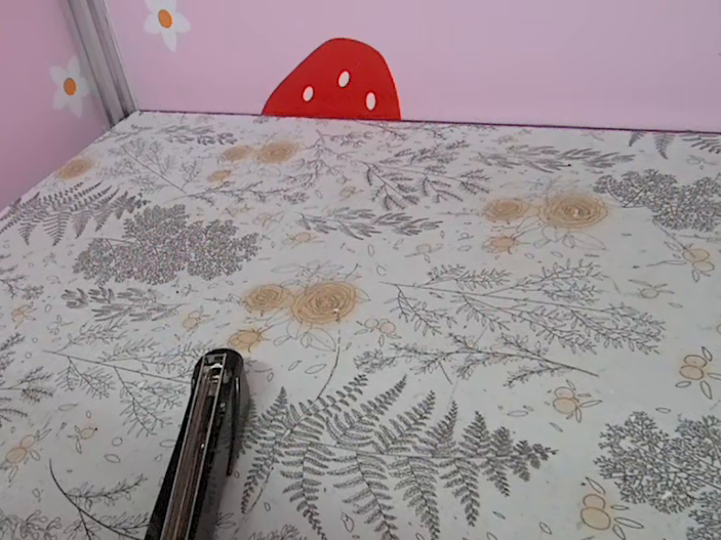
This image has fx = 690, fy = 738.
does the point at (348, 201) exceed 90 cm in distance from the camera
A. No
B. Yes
A. No
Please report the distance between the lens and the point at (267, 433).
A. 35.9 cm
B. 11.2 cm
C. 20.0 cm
A. 35.9 cm
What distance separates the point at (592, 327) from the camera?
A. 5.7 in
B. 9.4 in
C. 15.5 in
C. 15.5 in
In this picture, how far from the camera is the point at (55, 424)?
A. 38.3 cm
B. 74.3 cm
A. 38.3 cm
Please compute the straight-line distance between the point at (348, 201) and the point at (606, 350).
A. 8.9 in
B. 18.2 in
A. 8.9 in
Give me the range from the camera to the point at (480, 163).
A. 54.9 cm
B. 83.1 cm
A. 54.9 cm
